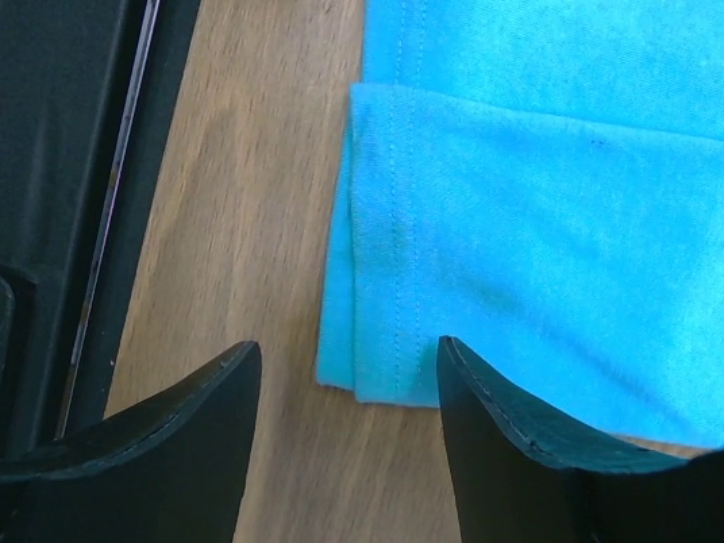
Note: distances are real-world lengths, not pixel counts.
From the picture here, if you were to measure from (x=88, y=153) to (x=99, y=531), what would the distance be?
5.59 inches

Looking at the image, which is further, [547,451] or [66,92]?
[66,92]

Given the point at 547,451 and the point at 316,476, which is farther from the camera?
the point at 316,476

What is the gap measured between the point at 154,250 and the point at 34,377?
0.063 meters

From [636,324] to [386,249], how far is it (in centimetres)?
7.8

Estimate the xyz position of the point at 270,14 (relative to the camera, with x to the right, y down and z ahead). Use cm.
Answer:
(-2.7, -7.7, 16.1)

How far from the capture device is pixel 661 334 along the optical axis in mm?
157

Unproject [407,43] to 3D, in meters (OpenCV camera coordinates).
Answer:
(0.013, -0.067, 0.157)

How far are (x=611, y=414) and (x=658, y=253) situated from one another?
0.165 feet

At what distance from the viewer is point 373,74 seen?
15.9 cm

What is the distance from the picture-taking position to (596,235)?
157mm

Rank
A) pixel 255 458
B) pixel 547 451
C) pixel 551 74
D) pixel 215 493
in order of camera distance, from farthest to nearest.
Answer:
pixel 255 458
pixel 551 74
pixel 215 493
pixel 547 451

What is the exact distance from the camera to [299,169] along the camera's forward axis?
0.165 m

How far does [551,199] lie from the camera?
0.157 m

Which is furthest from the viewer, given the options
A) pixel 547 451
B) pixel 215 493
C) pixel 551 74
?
pixel 551 74

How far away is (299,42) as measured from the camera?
0.161m

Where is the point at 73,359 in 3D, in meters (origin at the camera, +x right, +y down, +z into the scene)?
(-0.099, 0.030, 0.181)

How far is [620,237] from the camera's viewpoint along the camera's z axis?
156 mm

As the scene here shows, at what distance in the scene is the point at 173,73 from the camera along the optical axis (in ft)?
0.549

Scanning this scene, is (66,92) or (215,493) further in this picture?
(66,92)

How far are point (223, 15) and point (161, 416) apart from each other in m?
0.125

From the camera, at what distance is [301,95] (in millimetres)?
162

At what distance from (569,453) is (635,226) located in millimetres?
107
